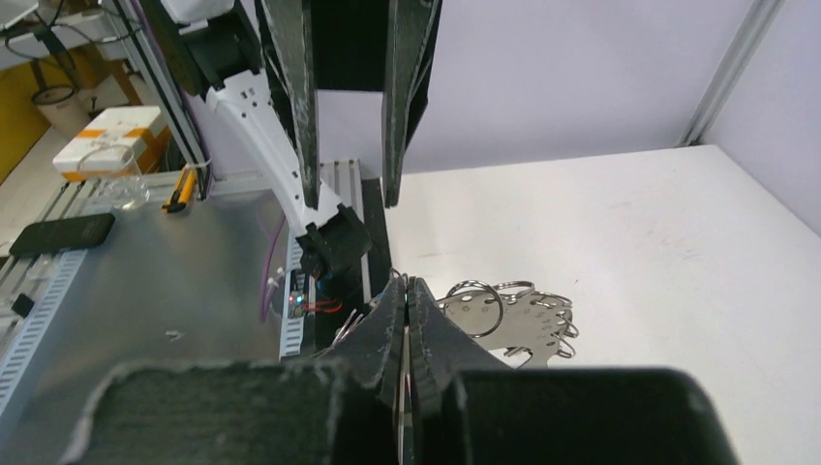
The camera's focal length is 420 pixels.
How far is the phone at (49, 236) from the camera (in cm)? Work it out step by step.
Physical size ≈ 15.9 cm
Endpoints: (14, 242), (110, 228)
Apparent size = √((110 - 14)² + (242 - 228)²) = 97 px
Depth = focal length × physical size / apparent size = 420 × 15.9 / 97 = 68.8 cm
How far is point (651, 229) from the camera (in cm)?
69.8
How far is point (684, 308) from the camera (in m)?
0.590
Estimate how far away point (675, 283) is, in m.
0.620
